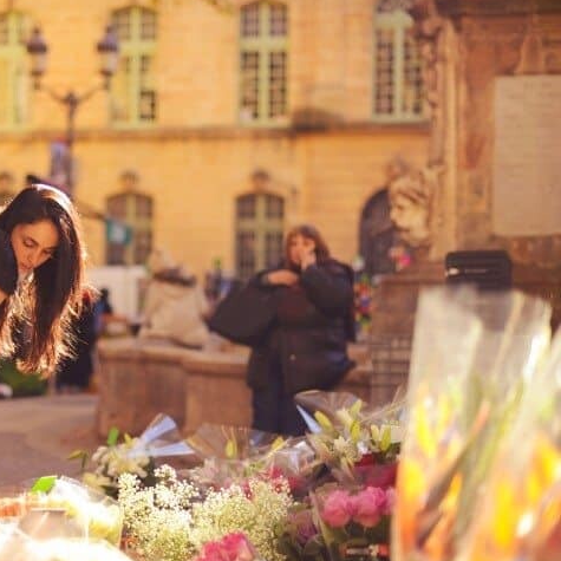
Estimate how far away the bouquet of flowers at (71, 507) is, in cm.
599.6
